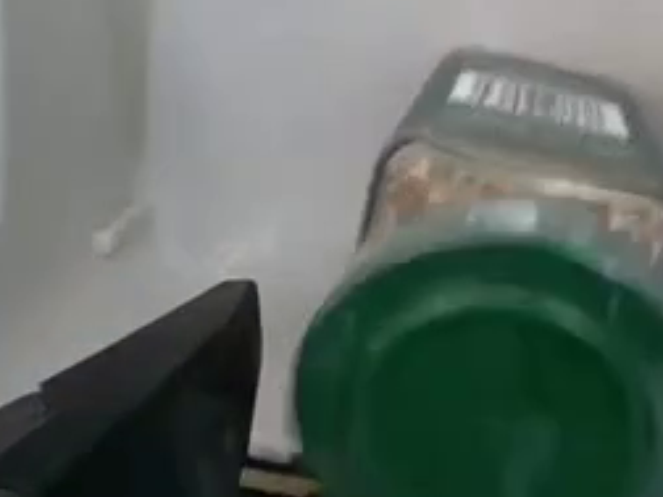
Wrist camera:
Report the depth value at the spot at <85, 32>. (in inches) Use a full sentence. The depth at the spot at <85, 32> is 6.9 inches.
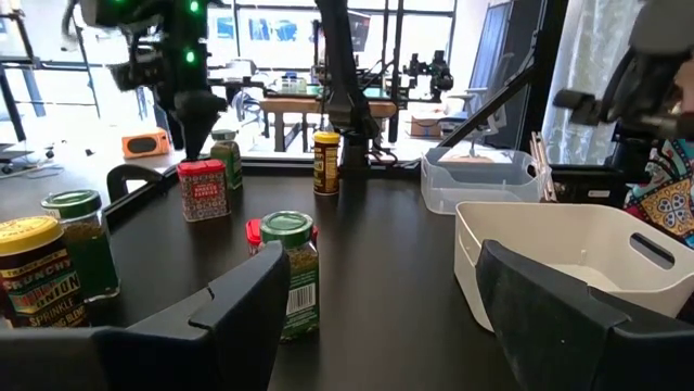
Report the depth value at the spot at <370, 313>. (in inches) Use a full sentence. The depth at the spot at <370, 313> is 14.8 inches.
